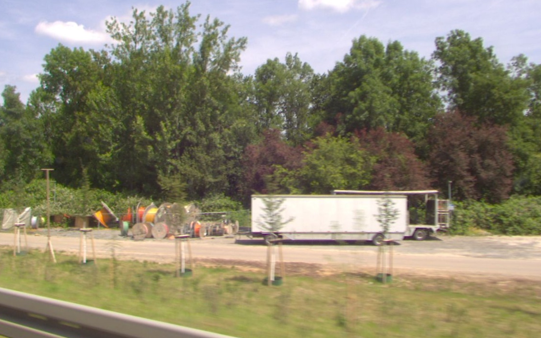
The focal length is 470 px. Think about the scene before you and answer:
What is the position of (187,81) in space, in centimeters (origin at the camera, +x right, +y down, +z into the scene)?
(-780, -787, 4430)

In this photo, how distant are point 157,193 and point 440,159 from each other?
1019 inches

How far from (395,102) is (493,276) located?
76.6 feet

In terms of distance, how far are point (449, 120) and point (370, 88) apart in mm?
7615

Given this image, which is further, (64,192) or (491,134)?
(64,192)

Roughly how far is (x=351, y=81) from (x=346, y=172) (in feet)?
46.7

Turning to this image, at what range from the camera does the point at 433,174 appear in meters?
40.3

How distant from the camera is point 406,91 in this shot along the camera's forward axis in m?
49.4

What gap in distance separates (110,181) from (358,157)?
25519mm

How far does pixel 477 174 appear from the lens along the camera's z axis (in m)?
40.7

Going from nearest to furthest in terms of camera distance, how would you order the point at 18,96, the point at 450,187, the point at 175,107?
the point at 450,187
the point at 175,107
the point at 18,96

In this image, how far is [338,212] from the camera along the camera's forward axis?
31811mm

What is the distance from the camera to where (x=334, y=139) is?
42158mm

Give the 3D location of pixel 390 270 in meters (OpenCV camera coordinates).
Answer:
(6.09, 5.01, 24.10)

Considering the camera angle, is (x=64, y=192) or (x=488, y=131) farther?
(x=64, y=192)

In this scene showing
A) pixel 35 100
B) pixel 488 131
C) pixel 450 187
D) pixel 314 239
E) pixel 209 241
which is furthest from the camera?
pixel 35 100

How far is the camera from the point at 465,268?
24.4m

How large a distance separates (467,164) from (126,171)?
32.1m

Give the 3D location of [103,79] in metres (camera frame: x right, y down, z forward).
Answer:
(-17.63, -9.09, 49.73)

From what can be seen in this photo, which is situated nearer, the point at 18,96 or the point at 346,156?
the point at 346,156

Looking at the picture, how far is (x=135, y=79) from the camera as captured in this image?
4745cm

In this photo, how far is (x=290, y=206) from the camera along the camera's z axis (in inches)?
1248

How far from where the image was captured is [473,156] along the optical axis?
41281mm
